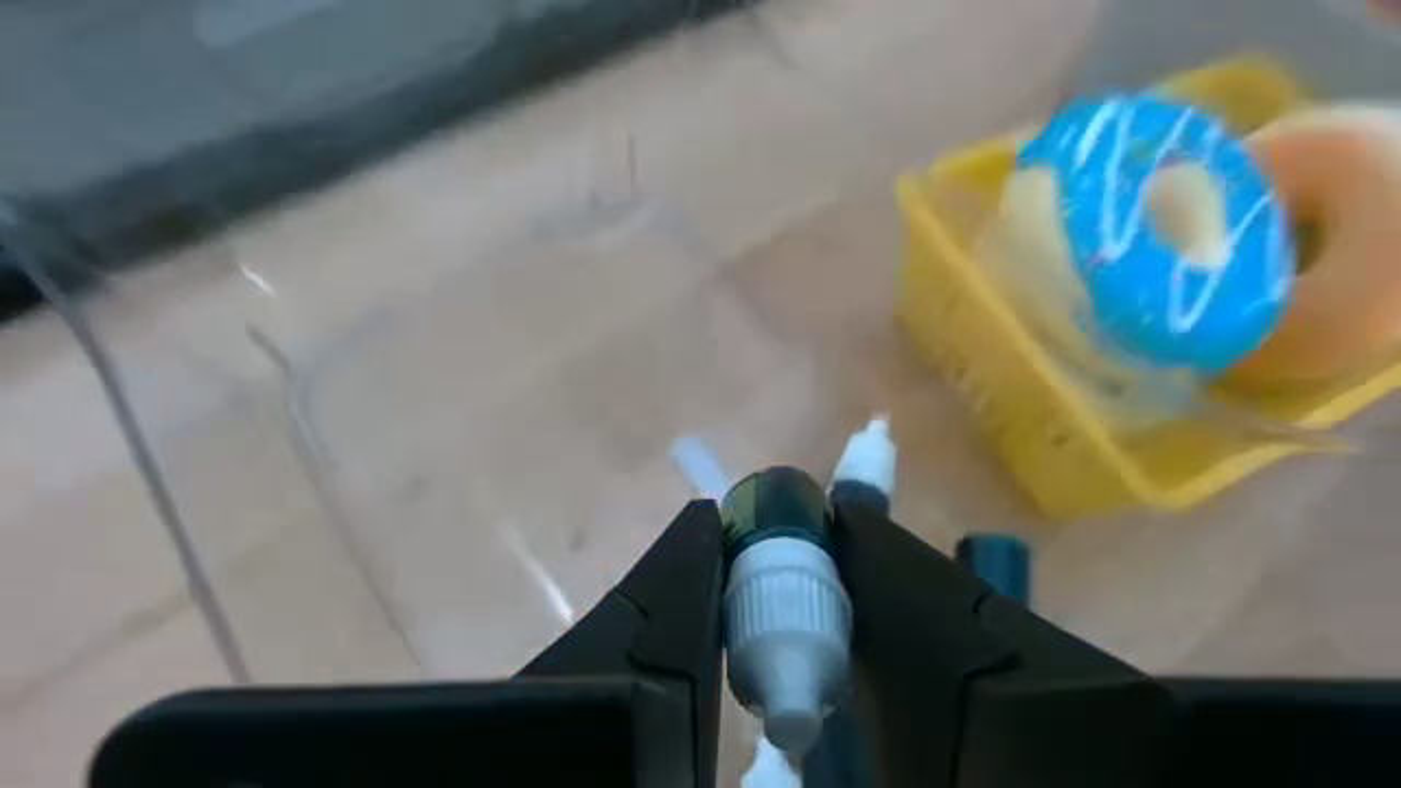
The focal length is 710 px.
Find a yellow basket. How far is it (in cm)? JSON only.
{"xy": [1091, 469], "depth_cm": 18.3}
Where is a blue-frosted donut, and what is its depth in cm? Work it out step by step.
Pixel: (1185, 314)
Edge pixels: (1115, 97), (1221, 368)
Apparent size = √((1221 − 1115)² + (368 − 97)²) = 291 px
True size ≈ 7.7 cm
Distance = focal length × true size ÷ apparent size = 710 × 7.7 ÷ 291 = 18.8 cm
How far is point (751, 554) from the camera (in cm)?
8.9
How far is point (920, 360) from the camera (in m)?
0.243
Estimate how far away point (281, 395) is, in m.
0.222
